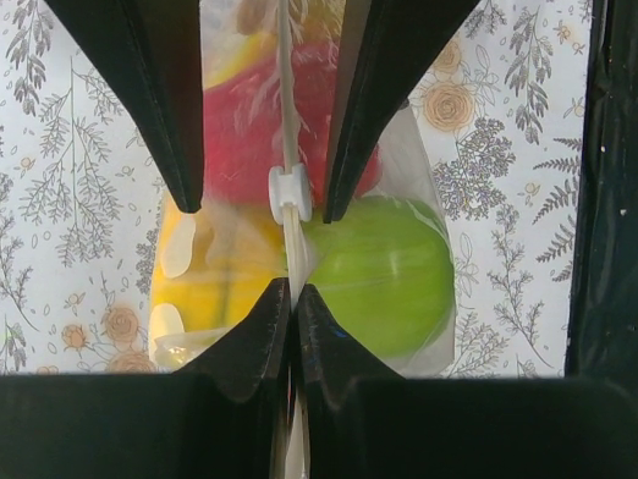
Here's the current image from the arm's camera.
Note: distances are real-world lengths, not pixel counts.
The estimated distance from the spot at x=76, y=34 to the spot at x=637, y=1 is 45.1 centimetres.
Comparing the spot at x=511, y=302 with the spot at x=76, y=34, the nearer to the camera is the spot at x=76, y=34.
In camera coordinates, the spot at x=353, y=263 has a depth of 18.8 centimetres.
When the spot at x=637, y=1 and the spot at x=364, y=332 are compared by distance to the camera, the closer is the spot at x=364, y=332.
From the spot at x=181, y=340 to the spot at x=353, y=263 it is 7.4 centimetres.
From the spot at x=386, y=255 to the spot at x=511, y=302 it is 22.6 centimetres.
The camera depth at the spot at x=181, y=340 is 18.6 centimetres.
From the lens, the spot at x=386, y=255 is about 19.1 centimetres away.
